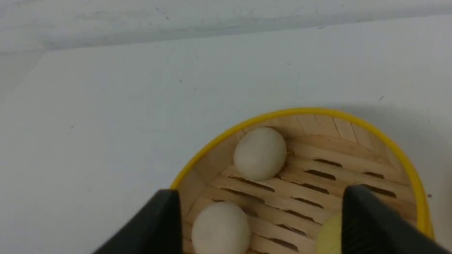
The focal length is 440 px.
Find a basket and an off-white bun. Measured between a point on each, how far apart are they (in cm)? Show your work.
Basket: at (341, 155), depth: about 41.0 cm
Off-white bun: at (220, 231), depth: about 36.0 cm
Gap in the image plane: about 12.4 cm
Depth gap = 41.0 - 36.0 = 5.0 cm
Total distance = sqrt(gap in the image plane^2 + depth gap^2) = sqrt(12.4^2 + 5.0^2) = 13.4 cm
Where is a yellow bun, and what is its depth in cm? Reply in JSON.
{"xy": [328, 238], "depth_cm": 32.2}
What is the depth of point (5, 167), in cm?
65.8
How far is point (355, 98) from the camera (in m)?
0.49
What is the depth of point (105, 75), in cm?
73.9
